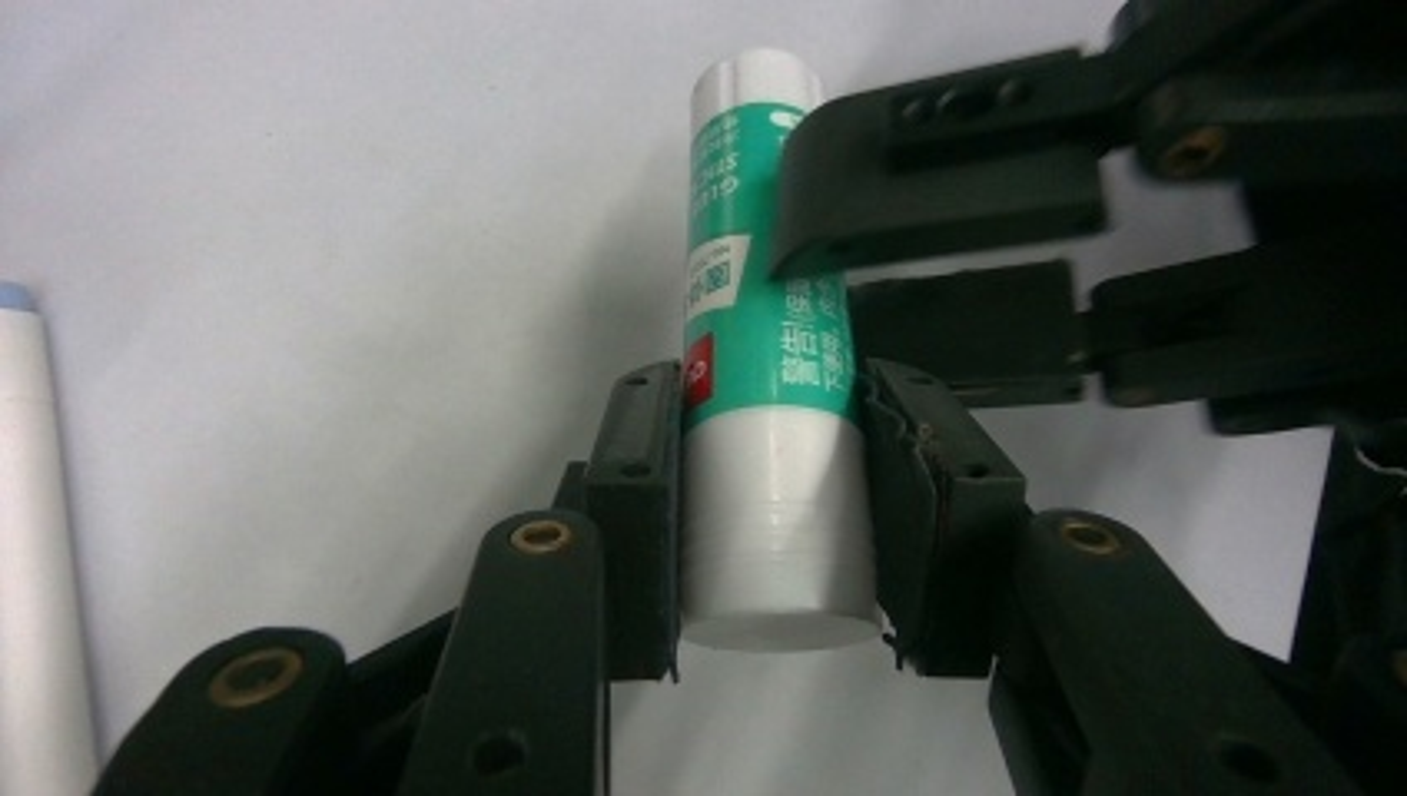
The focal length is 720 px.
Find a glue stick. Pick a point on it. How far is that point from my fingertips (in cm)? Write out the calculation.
Where the fingertips would meet: pixel (764, 446), depth ≈ 11.4 cm
Glue stick: pixel (778, 548), depth ≈ 7.5 cm
Ahead = object depth − fingertip depth = 7.5 − 11.4 = -3.9 cm
Right of the fingertips ≈ -0.2 cm
Down from the fingertips ≈ 0.8 cm
Straight-line distance = √(ahead² + right² + down²) = √((-3.9)² + (-0.2)² + 0.8²) = 4.0 cm
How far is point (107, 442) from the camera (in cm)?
15.0
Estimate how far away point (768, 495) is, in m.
0.077
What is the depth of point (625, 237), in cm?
18.1
